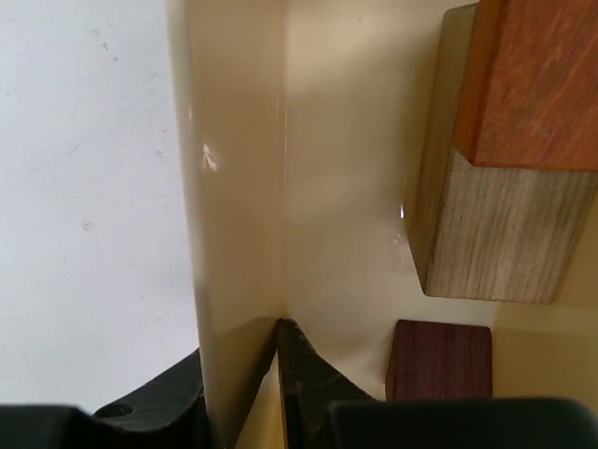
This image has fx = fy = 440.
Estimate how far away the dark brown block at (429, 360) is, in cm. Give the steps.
True size ≈ 3.2 cm
Edge pixels: (391, 360), (490, 360)
Apparent size = 490 - 391 = 99 px
Distance = focal length × true size / apparent size = 440 × 3.2 / 99 = 14.2 cm
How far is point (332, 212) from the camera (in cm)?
14.8
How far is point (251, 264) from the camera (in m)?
0.117
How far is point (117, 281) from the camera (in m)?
0.214
